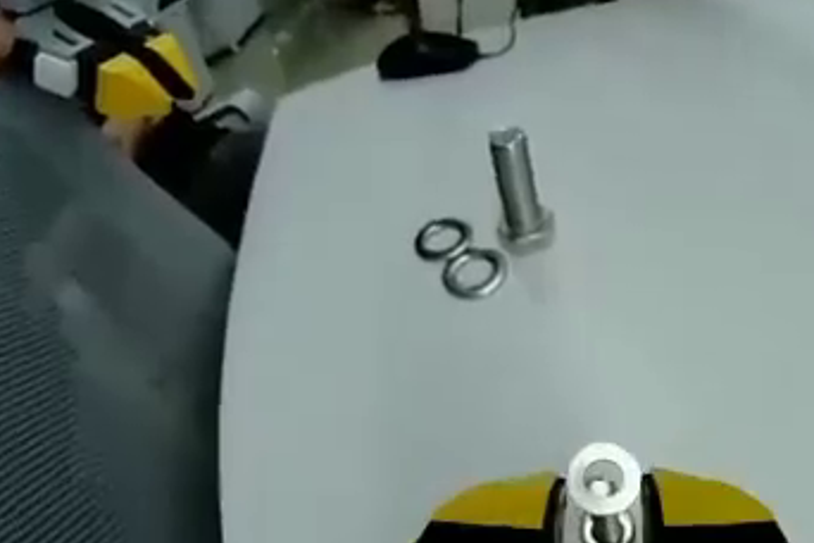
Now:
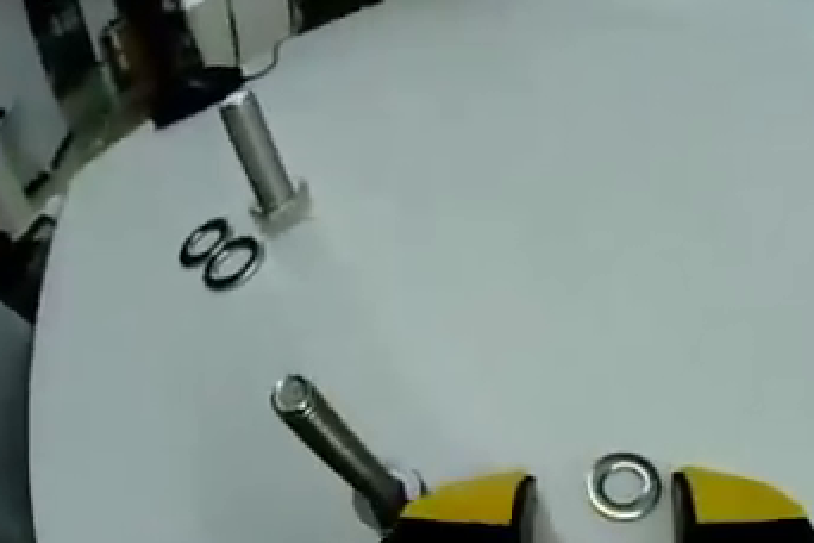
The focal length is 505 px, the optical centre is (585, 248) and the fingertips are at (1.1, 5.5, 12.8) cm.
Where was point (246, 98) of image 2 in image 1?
[518, 143]
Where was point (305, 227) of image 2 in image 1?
[549, 254]
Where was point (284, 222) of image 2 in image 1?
[529, 247]
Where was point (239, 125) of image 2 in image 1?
[505, 163]
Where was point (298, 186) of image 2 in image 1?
[546, 217]
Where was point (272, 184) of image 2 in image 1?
[524, 214]
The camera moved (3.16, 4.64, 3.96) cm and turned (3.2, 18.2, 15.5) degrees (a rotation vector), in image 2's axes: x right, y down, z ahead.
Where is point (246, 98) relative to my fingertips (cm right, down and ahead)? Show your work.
Match in image 1: (518, 143)
Lens distortion: too large to triangulate
Estimated depth ≈ 17.5 cm
Right of the camera ≈ -14.7 cm
Down from the camera ≈ -6.5 cm
From the fingertips = (right, down, depth) - fingertips = (-14.7, -6.5, 17.5) - (1.1, 5.5, 12.8) = (-15.8, -12.0, 4.7) cm
Would closing now pinch that exact spot? no
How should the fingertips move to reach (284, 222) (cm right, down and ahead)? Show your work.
Match in image 1: (529, 247)
Lens distortion: noticeable, but triangulation still works here
Corrected for the turn = (529, 247) rotated by (-3.2, -18.2, -15.5) degrees = (362, 316)
Parallax in y = 316 - 222 = 94 px
Pixels from centre = 316 - 248 = 68 px
Depth = (focal length * move down - pixels from centre * move ahead) / parallax = (505 * 4.64 - 68 * 3.96) / 94 = (2343.2 - 269.28) / 94 = 2073.92 / 94 = 22.1 cm
Right of the camera ≈ -15.2 cm
Down from the camera ≈ -1.3 cm
From the fingertips = (right, down, depth) - fingertips = (-15.2, -1.3, 22.1) - (1.1, 5.5, 12.8) = (-16.3, -6.8, 9.3) cm
Would closing now pinch that exact spot? no
